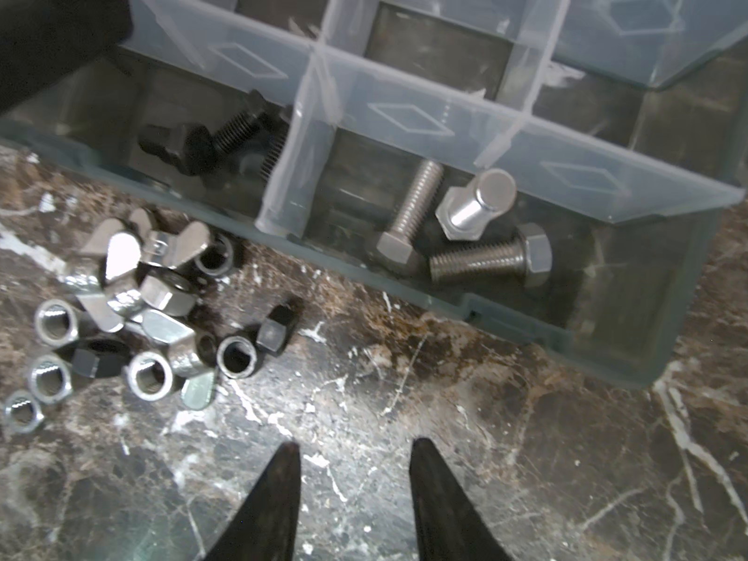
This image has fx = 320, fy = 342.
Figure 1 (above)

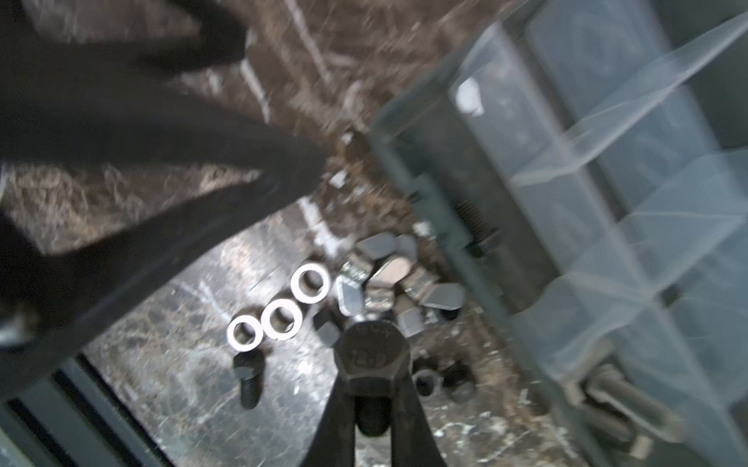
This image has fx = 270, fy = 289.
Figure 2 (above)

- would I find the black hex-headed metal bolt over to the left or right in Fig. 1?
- left
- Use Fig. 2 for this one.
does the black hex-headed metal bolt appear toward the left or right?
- left
